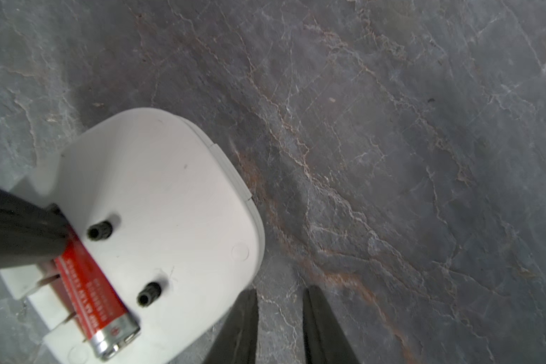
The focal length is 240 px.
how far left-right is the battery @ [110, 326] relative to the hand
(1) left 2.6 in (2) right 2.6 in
1
